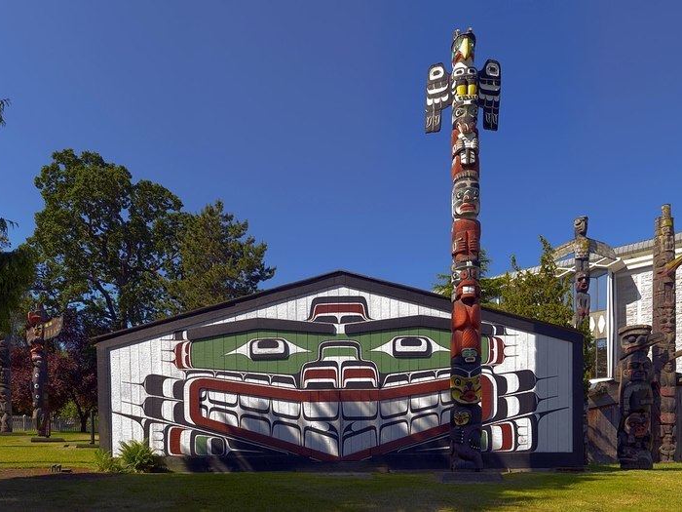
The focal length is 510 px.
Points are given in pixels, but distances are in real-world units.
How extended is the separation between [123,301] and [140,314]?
6.86 ft

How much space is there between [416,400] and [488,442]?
266 cm

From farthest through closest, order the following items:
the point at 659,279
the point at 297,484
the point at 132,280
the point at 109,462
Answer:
the point at 132,280, the point at 659,279, the point at 109,462, the point at 297,484

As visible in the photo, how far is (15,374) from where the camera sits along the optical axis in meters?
37.6

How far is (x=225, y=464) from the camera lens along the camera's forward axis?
15.5 meters

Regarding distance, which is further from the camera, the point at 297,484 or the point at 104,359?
the point at 104,359

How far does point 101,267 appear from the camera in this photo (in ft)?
137

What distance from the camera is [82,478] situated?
1260cm

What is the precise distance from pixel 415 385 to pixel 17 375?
33863 mm

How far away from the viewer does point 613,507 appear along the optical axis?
31.5 feet

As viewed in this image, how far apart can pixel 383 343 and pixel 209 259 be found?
27.7 metres

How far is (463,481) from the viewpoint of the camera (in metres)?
12.6

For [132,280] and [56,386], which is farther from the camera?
[132,280]

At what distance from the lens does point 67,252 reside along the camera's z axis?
1591 inches

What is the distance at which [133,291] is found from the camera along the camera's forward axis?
41.4 metres

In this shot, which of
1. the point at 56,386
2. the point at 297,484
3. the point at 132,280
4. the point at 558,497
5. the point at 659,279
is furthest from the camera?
the point at 132,280

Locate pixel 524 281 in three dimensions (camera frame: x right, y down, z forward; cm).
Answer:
(932, 129, 2609)

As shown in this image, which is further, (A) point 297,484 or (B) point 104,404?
(B) point 104,404

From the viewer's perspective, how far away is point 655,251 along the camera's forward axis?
2247cm

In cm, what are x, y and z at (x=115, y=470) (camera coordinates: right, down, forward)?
(-644, 612, 1467)

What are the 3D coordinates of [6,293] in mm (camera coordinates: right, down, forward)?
(-7337, 814, 11274)

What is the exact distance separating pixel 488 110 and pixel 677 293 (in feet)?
72.9

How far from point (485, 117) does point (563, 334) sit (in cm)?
734
